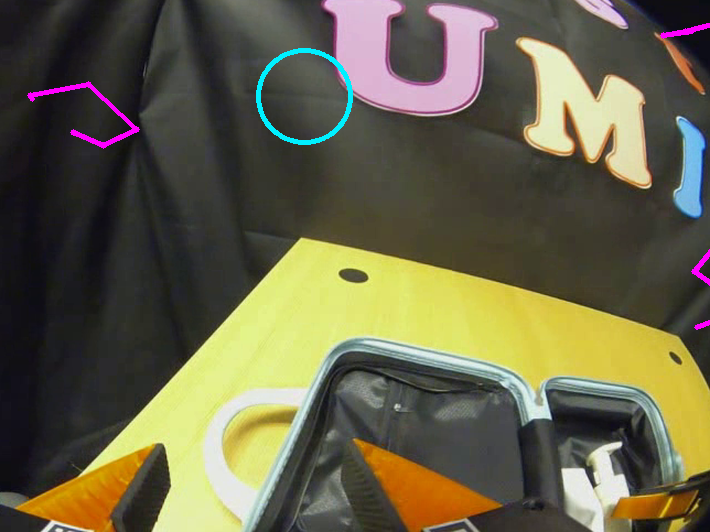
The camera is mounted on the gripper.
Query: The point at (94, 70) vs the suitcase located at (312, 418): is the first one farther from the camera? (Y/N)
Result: Y
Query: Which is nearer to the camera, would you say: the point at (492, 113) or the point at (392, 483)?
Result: The nearer one is the point at (392, 483).
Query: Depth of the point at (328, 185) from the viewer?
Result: I'd estimate 0.706 m.
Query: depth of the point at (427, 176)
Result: Around 0.658 m.
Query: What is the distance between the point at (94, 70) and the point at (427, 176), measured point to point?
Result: approx 0.664 m
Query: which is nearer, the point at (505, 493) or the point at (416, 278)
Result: The closer one is the point at (505, 493).
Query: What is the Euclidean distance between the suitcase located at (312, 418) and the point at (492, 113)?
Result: It's about 0.627 m.
